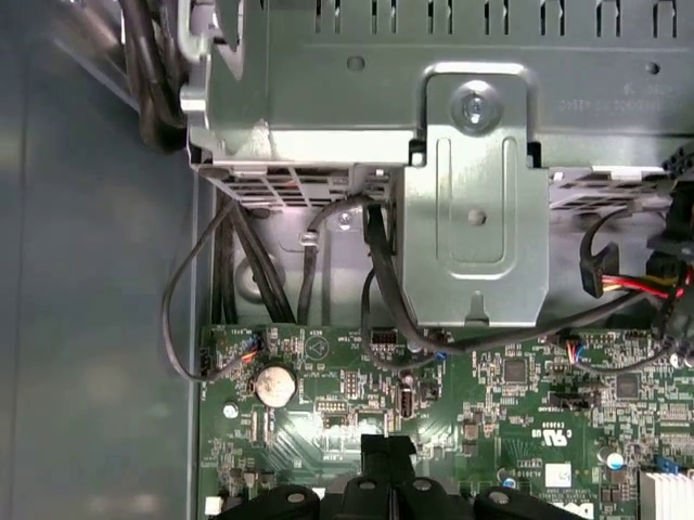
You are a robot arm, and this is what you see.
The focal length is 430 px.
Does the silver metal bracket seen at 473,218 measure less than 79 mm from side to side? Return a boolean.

true

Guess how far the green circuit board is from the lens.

219 mm

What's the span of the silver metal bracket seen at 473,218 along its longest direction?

87 mm

